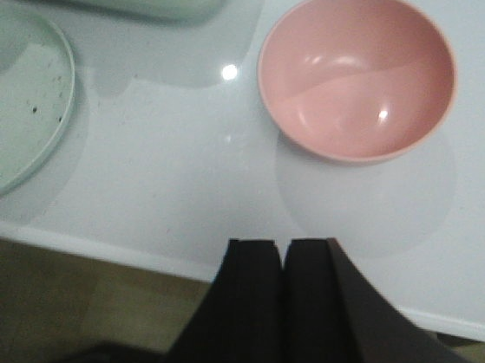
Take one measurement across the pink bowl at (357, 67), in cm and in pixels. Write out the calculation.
True size ≈ 13.9 cm
Edges: (258, 75), (455, 75)
Apparent size = 455 - 258 = 197 px
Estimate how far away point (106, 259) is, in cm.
31.1
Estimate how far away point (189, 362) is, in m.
0.068
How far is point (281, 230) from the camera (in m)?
0.313
